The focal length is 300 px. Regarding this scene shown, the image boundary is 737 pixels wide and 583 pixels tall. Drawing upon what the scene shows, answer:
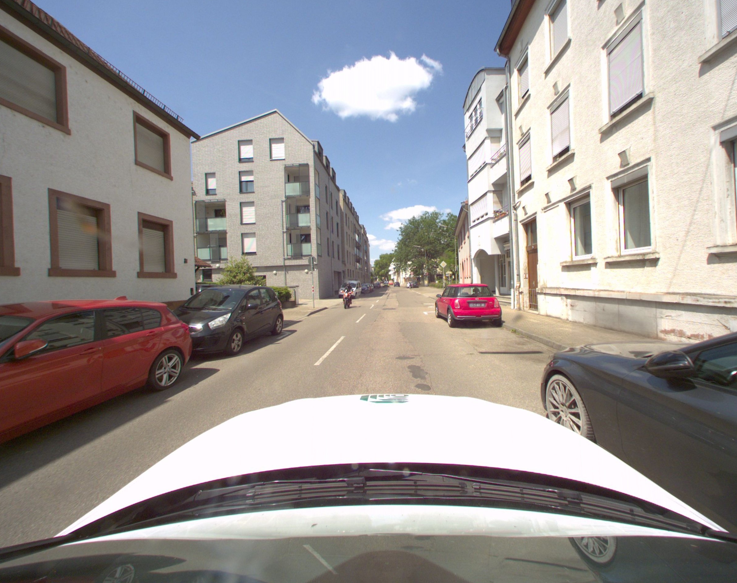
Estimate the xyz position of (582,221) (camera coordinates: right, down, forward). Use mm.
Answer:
(6717, -2156, 8964)

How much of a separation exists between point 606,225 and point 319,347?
774 cm

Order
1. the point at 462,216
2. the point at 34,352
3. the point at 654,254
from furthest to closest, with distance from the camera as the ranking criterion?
the point at 462,216, the point at 654,254, the point at 34,352

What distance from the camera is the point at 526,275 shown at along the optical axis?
12022mm

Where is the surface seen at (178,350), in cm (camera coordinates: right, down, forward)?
(-328, 100, 537)

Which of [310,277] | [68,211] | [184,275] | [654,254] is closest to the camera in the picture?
[654,254]

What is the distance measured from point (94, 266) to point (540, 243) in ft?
43.8

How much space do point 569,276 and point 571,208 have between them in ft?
6.87

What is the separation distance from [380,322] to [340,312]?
19.7 ft

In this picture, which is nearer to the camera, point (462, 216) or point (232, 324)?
point (232, 324)

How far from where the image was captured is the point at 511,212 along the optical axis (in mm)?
12909

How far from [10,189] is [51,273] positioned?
167 cm

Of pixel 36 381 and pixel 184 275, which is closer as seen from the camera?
pixel 36 381

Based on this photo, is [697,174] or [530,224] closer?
[697,174]

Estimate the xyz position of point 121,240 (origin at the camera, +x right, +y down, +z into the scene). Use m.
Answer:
(-6.57, -1.34, 8.20)

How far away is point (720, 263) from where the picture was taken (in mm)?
4671

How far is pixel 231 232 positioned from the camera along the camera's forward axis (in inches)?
1114

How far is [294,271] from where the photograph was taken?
28.1 metres

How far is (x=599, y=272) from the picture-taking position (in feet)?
24.6

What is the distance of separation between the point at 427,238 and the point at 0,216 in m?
61.9

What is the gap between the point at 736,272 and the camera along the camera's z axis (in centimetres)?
445

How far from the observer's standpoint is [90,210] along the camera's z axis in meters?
7.42

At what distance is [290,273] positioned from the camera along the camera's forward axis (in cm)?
2812
